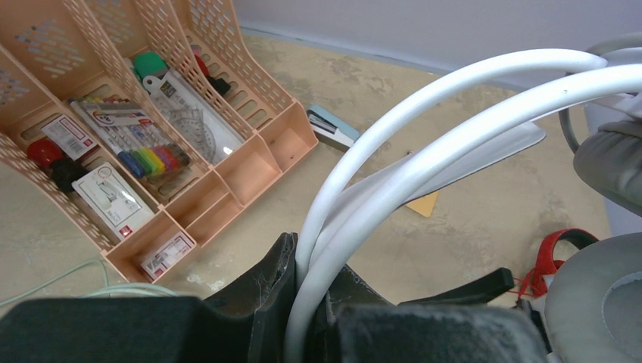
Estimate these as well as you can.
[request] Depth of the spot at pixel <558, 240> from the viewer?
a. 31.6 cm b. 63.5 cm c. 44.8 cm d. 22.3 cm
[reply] b. 63.5 cm
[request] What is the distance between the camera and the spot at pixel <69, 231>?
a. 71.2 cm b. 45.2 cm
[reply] b. 45.2 cm
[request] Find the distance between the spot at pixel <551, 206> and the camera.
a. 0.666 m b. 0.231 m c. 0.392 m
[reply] a. 0.666 m
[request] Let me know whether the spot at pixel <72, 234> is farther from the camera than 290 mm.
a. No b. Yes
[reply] b. Yes
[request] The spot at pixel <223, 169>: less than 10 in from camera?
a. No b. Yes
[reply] a. No
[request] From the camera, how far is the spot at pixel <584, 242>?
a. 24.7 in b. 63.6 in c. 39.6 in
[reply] a. 24.7 in
